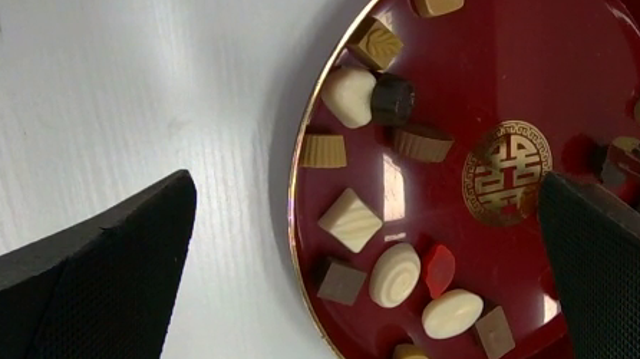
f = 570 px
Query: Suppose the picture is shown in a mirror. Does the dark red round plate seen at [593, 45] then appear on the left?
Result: yes
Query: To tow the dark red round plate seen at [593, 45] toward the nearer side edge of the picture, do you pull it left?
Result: no
